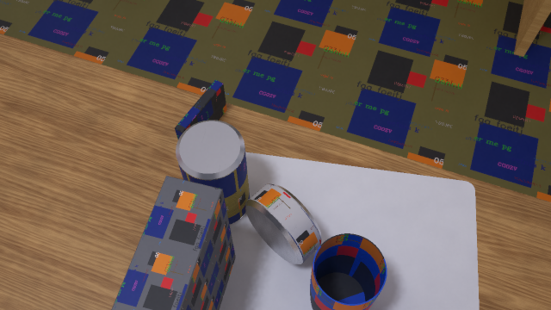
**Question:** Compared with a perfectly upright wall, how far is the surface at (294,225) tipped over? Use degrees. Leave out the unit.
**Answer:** 63

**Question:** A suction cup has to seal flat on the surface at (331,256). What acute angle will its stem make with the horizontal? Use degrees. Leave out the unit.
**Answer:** 2

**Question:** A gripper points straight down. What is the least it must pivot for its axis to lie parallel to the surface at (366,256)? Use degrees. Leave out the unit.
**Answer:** 1

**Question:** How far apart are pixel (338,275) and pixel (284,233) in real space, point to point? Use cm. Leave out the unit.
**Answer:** 9.6

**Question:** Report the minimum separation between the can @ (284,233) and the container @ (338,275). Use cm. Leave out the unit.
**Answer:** 1.4

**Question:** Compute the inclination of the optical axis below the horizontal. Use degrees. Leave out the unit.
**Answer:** 60

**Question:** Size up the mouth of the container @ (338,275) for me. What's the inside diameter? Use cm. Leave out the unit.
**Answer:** 6.3

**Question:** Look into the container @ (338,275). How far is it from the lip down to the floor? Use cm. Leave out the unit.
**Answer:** 10.0

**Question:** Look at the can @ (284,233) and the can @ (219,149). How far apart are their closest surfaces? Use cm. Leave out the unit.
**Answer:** 0.6

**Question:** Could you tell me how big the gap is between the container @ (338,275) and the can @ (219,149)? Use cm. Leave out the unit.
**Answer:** 10.5

